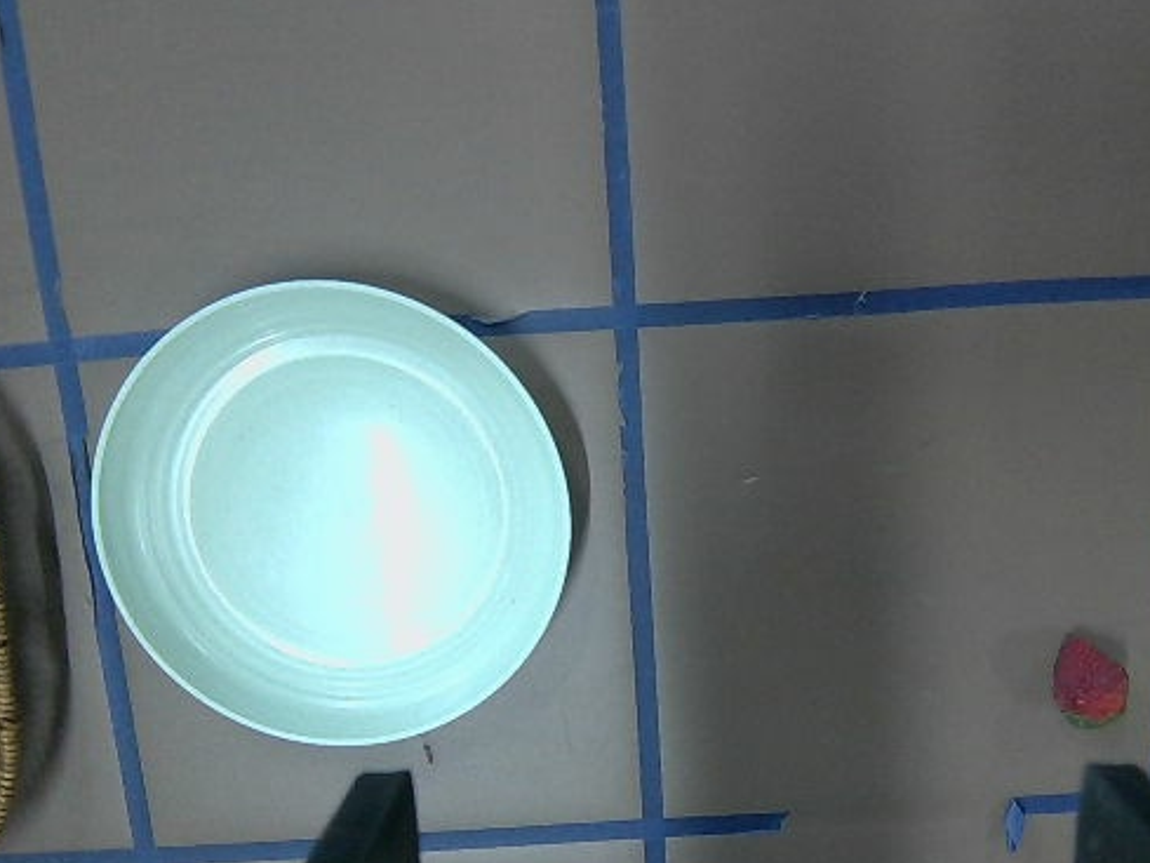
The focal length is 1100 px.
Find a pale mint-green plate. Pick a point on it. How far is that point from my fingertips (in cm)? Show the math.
Where the fingertips would meet: pixel (745, 799), depth ~ 15.9 cm
Pale mint-green plate: pixel (330, 494), depth ~ 47.4 cm
Forward = object depth - fingertip depth = 47.4 - 15.9 = 31.5 cm
Right of the fingertips ~ -15.6 cm
Down from the fingertips ~ -5.5 cm
Distance = sqrt(forward**2 + right**2 + down**2) = sqrt(31.5**2 + (-15.6)**2 + (-5.5)**2) = 35.6 cm
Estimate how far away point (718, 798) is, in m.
0.513
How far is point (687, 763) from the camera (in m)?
0.509
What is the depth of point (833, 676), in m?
0.501
